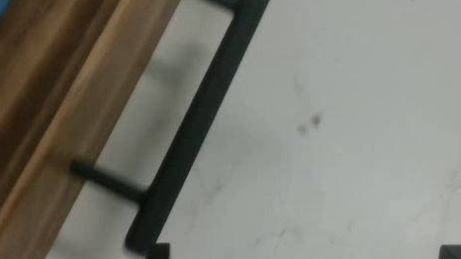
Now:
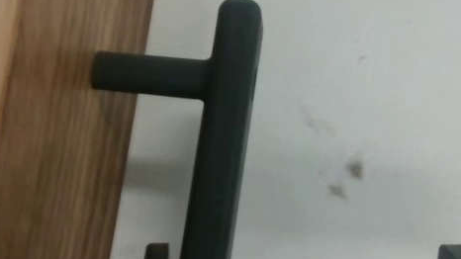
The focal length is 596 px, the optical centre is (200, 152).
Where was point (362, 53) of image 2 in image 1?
[336, 58]
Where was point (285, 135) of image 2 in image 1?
[279, 89]
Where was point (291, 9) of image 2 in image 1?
[302, 18]
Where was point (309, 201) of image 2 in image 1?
[283, 130]
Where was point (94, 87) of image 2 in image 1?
[204, 1]
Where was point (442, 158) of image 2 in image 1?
[365, 130]
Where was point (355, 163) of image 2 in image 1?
[316, 118]
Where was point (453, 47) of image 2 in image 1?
[387, 73]
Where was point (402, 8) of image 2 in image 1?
[365, 41]
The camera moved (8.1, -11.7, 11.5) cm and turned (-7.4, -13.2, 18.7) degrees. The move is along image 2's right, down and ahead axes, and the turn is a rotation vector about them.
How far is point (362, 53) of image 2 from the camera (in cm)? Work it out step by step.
In image 1: (336, 58)
Lens distortion: small
Without the rotation = (336, 58) rotated by (7.4, 13.2, -18.7) degrees = (440, -100)
Parallax in y = -100 - 53 = -153 px
Pixels from centre = -100 - 152 = -252 px
Depth = (focal length * move down - pixels from centre * move ahead) / parallax = (596 * (-11.7) - (-252) * 11.5) / (-153) = (-6973.2 - (-2898)) / (-153) = -4075.2 / (-153) = 26.6 cm
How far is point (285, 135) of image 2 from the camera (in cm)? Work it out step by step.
In image 1: (279, 89)
Lens distortion: small
Without the rotation = (279, 89) rotated by (7.4, 13.2, -18.7) degrees = (387, -43)
Parallax in y = -43 - 135 = -178 px
Pixels from centre = -43 - 152 = -195 px
Depth = (focal length * move down - pixels from centre * move ahead) / parallax = (596 * (-11.7) - (-195) * 11.5) / (-178) = (-6973.2 - (-2242.5)) / (-178) = -4730.7 / (-178) = 26.6 cm
